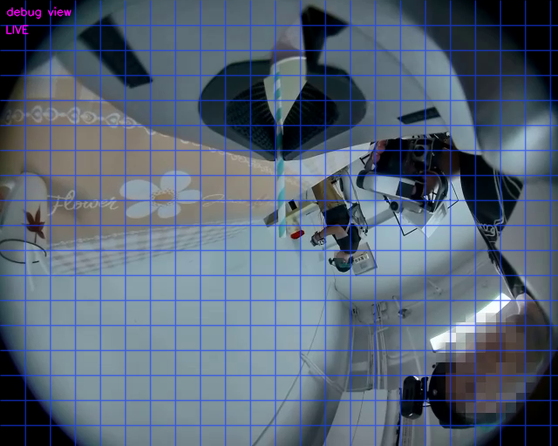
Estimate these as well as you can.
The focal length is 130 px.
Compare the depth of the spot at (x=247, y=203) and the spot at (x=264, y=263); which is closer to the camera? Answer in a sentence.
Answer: Of the spot at (x=264, y=263) and the spot at (x=247, y=203), the one nearer the lens is the spot at (x=247, y=203).
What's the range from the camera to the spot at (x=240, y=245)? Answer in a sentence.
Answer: From the viewpoint of this photo, the spot at (x=240, y=245) is 105.4 cm away.
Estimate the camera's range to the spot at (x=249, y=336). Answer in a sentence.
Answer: The distance between the lens and the spot at (x=249, y=336) is 70.5 cm.
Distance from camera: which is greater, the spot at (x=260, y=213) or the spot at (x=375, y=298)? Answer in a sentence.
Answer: Of the spot at (x=260, y=213) and the spot at (x=375, y=298), the more distant from the viewpoint is the spot at (x=375, y=298).
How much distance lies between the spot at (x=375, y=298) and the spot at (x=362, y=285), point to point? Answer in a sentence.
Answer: The Euclidean distance from the spot at (x=375, y=298) to the spot at (x=362, y=285) measures 39.5 cm.
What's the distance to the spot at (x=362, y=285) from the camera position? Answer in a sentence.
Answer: The z-distance from the camera to the spot at (x=362, y=285) is 215.3 cm.
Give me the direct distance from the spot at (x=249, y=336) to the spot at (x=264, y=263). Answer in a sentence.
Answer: Between the spot at (x=249, y=336) and the spot at (x=264, y=263), the distance is 60.5 cm.
